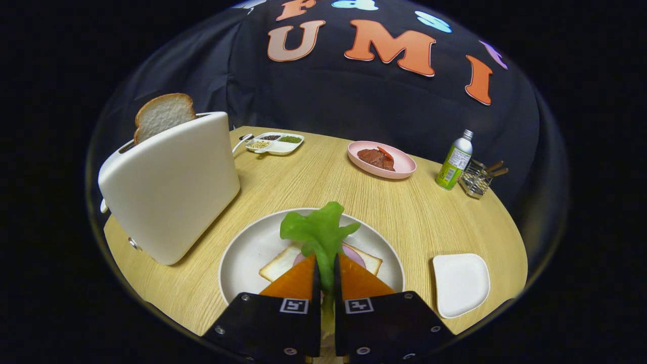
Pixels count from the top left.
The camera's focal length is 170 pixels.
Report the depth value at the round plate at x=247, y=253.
0.162 meters.

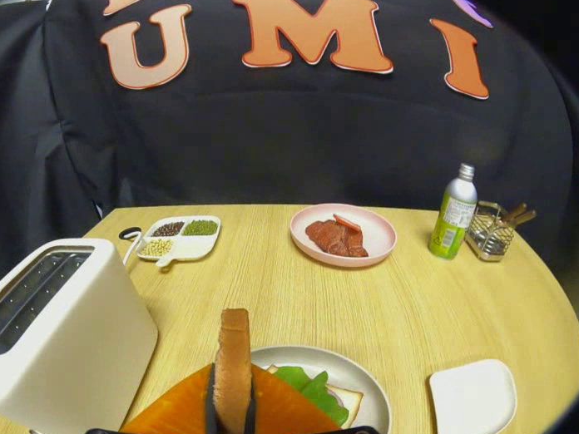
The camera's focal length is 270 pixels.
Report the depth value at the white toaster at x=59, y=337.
0.114 meters.

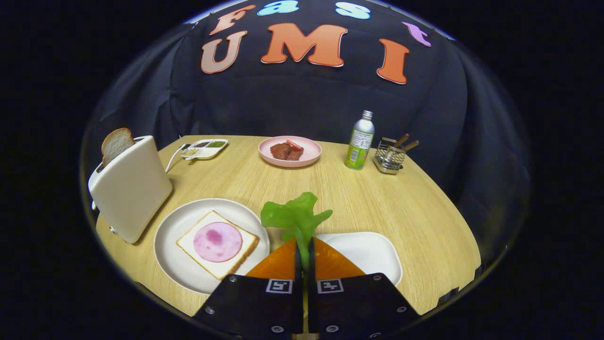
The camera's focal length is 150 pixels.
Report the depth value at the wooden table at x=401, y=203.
0.333 meters.

